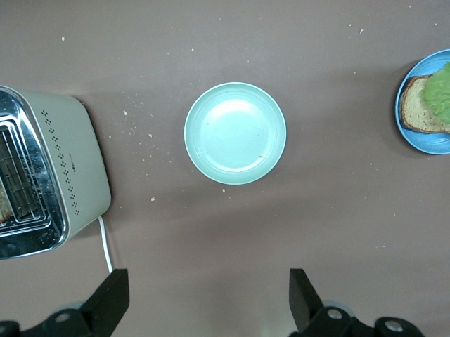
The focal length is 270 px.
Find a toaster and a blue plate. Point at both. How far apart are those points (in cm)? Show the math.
Toaster: pixel (55, 192), depth ~ 39.3 cm
Blue plate: pixel (235, 126), depth ~ 54.5 cm
Offset in the image plane ~ 29.2 cm
Depth offset = 54.5 - 39.3 = 15.2 cm
Distance = sqrt(offset in the image plane**2 + depth offset**2) = sqrt(29.2**2 + 15.2**2) = 32.9 cm
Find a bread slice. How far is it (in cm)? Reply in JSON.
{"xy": [418, 117], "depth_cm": 52.3}
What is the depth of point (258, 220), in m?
0.589
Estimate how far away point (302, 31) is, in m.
0.517
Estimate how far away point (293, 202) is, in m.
0.582
